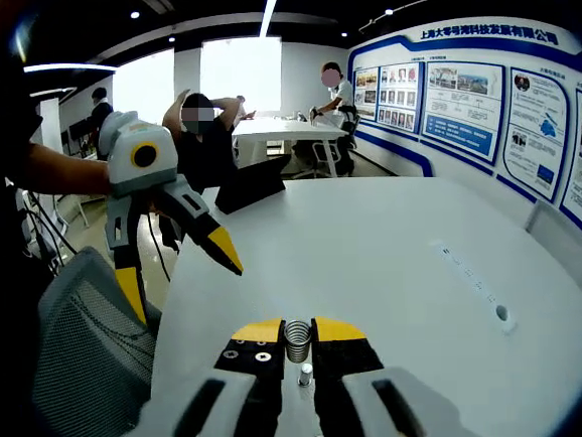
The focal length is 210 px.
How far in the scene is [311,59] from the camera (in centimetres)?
357.1

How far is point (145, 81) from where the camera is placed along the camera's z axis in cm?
306.8

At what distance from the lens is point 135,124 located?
153 millimetres

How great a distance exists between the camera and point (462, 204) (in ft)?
2.050

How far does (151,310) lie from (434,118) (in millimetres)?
2955

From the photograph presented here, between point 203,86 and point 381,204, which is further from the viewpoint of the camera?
point 203,86

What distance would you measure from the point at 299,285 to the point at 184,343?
0.209 meters

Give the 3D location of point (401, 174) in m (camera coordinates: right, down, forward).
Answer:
(1.669, -0.670, 2.876)

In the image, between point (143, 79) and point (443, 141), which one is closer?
point (443, 141)

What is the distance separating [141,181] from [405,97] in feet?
10.863

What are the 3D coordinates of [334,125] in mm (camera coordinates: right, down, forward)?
(544, -1177, 2463)

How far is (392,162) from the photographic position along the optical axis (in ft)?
9.978

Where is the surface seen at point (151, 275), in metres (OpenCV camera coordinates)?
(-1.079, 0.435, 1.344)

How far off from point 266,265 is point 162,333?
225 millimetres

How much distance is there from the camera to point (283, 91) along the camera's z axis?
3847 millimetres

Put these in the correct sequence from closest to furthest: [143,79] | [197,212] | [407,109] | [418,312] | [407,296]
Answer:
[197,212] < [418,312] < [407,296] < [407,109] < [143,79]

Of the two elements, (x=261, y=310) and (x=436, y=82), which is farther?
(x=436, y=82)

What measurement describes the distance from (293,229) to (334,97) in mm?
2512

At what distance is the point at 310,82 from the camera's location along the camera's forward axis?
381.0 centimetres

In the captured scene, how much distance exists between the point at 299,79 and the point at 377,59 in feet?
5.502

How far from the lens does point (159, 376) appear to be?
0.601ft

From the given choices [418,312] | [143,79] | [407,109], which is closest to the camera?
[418,312]

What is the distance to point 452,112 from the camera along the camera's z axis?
1.650 metres
